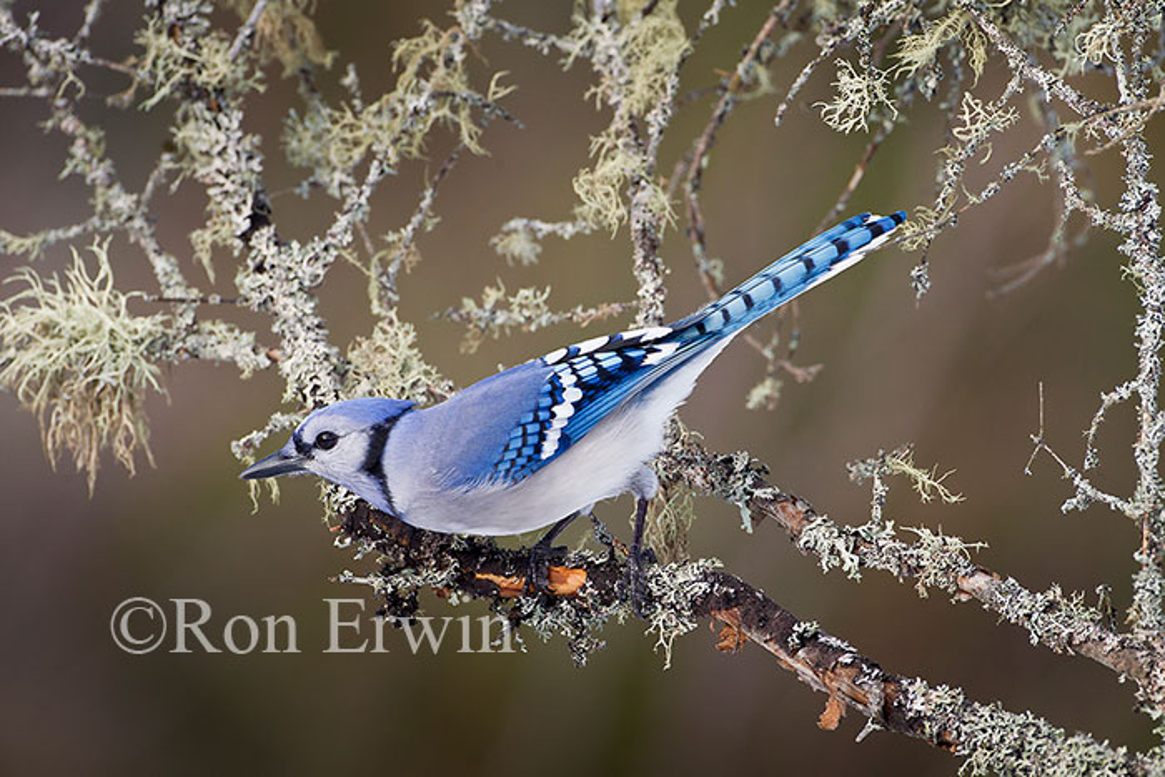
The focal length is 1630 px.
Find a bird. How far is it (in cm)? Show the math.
Pixel: (550, 416)
Edge pixels: (240, 476), (904, 217)
Size in the image = √((904 - 240)² + (476 - 217)²) = 713 px
True size ≈ 26.5 cm
Distance = focal length · true size / size in the image = 1630 · 26.5 / 713 = 60.6 cm
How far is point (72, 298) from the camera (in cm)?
66.6
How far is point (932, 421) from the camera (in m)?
0.822
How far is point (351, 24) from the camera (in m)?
0.855
